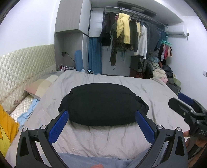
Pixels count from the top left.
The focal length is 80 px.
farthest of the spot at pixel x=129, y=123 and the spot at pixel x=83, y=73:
The spot at pixel x=83, y=73
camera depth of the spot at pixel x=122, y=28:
46 inches
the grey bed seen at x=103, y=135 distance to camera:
15 inches
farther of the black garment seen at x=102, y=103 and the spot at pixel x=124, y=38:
The spot at pixel x=124, y=38
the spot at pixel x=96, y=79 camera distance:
41 inches
